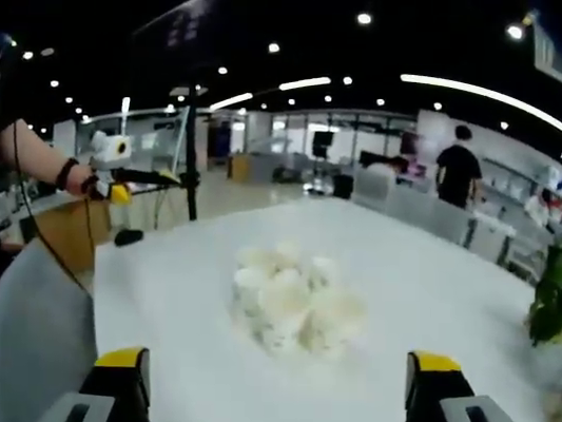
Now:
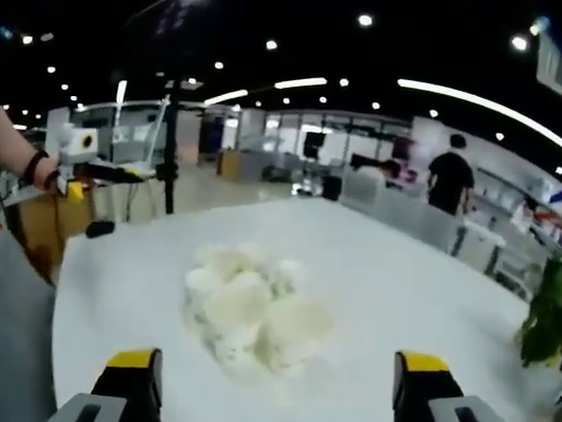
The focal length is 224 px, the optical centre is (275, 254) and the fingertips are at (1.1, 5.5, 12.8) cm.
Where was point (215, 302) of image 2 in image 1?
[263, 296]
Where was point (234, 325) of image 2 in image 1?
[283, 315]
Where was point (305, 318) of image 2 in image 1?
[343, 306]
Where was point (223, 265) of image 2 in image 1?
[265, 264]
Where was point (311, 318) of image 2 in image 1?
[347, 305]
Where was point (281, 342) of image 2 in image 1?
[322, 327]
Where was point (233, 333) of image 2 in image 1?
[282, 323]
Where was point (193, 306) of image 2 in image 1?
[243, 302]
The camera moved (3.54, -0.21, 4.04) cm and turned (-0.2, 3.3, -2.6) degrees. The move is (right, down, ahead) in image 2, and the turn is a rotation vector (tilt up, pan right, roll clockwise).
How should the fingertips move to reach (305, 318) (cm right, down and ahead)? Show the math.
In image 1: (343, 306)
Lens distortion: too large to triangulate
Depth by eye ≈ 23.7 cm
Right of the camera ≈ 3.3 cm
Down from the camera ≈ 7.0 cm
From the fingertips = (right, down, depth) − fingertips = (3.3, 7.0, 23.7) − (1.1, 5.5, 12.8) = (2.2, 1.5, 10.9) cm
Would the fingertips close on that exact spot? no
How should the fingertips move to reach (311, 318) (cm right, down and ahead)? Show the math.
In image 1: (347, 305)
Lens distortion: too large to triangulate
Depth by eye ≈ 24.0 cm
Right of the camera ≈ 4.0 cm
Down from the camera ≈ 7.0 cm
From the fingertips = (right, down, depth) − fingertips = (4.0, 7.0, 24.0) − (1.1, 5.5, 12.8) = (2.9, 1.5, 11.2) cm
Would the fingertips close on that exact spot? no
